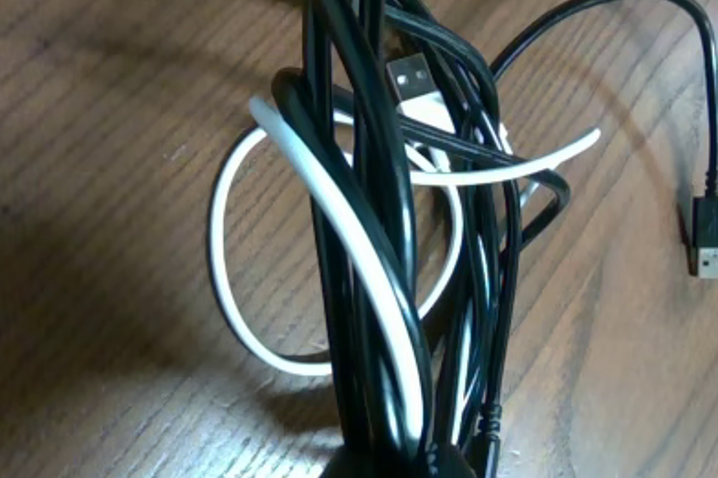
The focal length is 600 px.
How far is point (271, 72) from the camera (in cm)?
15.9
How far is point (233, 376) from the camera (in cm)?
14.8
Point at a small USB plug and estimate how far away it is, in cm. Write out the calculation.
Location: (711, 206)
Edges: (714, 196), (714, 277)
Span in the image = 277 - 196 = 81 px
True span ~ 3.3 cm
Distance = focal length * true span / span in the image = 600 * 3.3 / 81 = 24.4 cm
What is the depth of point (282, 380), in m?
0.155
